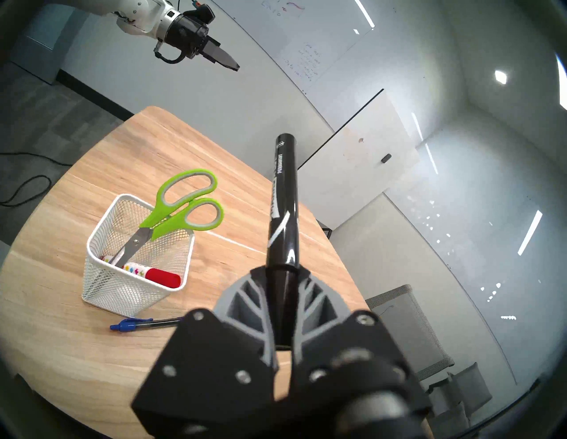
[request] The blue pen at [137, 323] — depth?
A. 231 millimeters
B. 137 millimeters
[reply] A.
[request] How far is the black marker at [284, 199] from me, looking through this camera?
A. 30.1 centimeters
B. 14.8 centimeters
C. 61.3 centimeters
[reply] B.
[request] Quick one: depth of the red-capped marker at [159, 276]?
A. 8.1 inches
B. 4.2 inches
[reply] A.
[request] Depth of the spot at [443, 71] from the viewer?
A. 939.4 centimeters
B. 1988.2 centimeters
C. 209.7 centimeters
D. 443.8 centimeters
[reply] C.
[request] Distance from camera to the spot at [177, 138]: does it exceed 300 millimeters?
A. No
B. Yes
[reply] B.
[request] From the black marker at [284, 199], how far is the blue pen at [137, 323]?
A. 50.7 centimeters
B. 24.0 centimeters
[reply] B.
